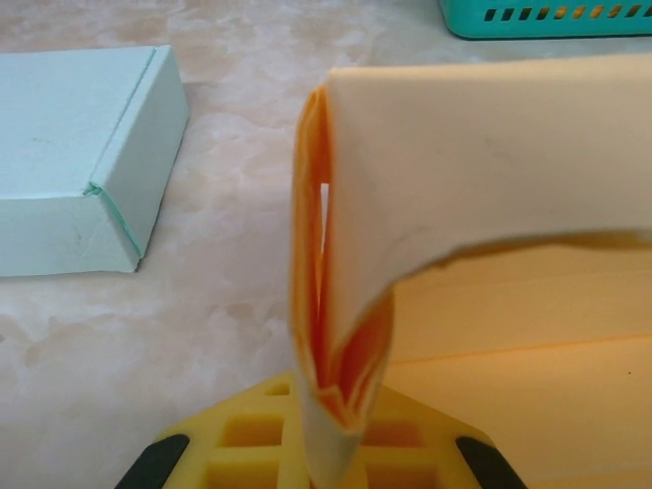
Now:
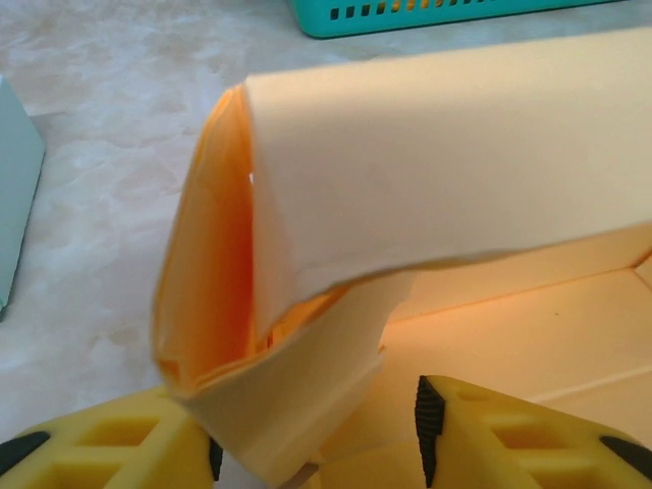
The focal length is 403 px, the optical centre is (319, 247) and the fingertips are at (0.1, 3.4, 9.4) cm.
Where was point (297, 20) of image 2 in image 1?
[446, 18]
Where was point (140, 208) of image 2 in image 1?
[266, 188]
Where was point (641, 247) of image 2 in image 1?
out of view
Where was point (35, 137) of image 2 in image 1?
[182, 102]
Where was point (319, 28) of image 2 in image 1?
[469, 28]
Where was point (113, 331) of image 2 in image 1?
[230, 303]
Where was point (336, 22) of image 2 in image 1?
[489, 24]
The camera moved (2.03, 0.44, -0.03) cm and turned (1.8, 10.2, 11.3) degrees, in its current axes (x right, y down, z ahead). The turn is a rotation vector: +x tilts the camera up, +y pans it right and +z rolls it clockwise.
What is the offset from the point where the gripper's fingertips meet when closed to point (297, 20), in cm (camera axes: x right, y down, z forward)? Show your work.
Match in image 1: (446, 18)
Lens distortion: small
With the camera's turn undone = (446, 18) rotated by (-1.8, -10.2, -11.3) degrees = (326, 28)
Disparity in x = 326 - 297 = 29 px
Pixels from centre = 326 - 319 = 7 px
Depth = (focal length · move right - pixels from centre · move ahead) / disparity = (403 · 2.03 - 7 · (-0.03)) / 29 = (818.09 - (-0.21)) / 29 = 818.3 / 29 = 28.2 cm
Right of the camera ≈ -1.5 cm
Down from the camera ≈ -16.1 cm
Offset = (right, down, depth) - fingertips = (-1.5, -16.1, 28.2) - (0.1, 3.4, 9.4) = (-1.6, -19.5, 18.8) cm
Is that point where the fingertips would close? no
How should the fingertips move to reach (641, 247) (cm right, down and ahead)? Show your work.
Match in image 1: out of view, so can't triangulate
Depth ≈ 14.1 cm
Right of the camera ≈ 11.5 cm
Down from the camera ≈ 0.0 cm
Offset = (right, down, depth) - fingertips = (11.5, 0.0, 14.1) - (0.1, 3.4, 9.4) = (11.4, -3.4, 4.7) cm
Is that point where the fingertips would close? no
